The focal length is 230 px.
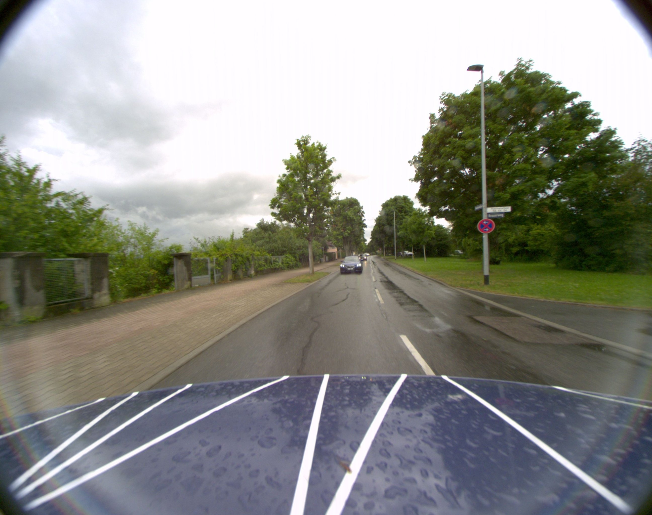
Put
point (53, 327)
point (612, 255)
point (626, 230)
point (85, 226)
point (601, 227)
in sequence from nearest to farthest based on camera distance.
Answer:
point (53, 327)
point (85, 226)
point (626, 230)
point (601, 227)
point (612, 255)

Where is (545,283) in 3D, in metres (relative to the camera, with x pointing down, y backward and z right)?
(0.96, -9.36, 8.95)

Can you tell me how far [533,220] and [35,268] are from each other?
1765 cm

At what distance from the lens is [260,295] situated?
971cm

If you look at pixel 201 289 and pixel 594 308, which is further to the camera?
pixel 201 289

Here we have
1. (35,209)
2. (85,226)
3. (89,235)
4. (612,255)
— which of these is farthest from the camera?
(612,255)

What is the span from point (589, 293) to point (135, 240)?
21.0 meters

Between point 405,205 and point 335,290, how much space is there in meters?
35.2

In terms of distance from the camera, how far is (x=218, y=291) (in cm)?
1034

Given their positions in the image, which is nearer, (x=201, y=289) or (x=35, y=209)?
(x=35, y=209)

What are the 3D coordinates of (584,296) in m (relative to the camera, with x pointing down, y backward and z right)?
(1.13, -7.14, 8.01)

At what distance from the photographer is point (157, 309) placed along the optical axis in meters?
6.96

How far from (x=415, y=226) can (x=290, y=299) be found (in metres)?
21.9

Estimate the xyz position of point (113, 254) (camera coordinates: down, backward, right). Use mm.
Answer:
(-248, -9410, -8772)

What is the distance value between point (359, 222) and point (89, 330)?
40.7 metres

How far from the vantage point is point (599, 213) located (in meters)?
11.5

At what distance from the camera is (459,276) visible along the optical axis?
13.4 m

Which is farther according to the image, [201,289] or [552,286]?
[201,289]

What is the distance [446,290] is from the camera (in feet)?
33.1

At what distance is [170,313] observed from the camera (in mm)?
6614

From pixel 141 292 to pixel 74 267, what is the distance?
8.14 meters

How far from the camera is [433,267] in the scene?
18691mm

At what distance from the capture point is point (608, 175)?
9.93 meters
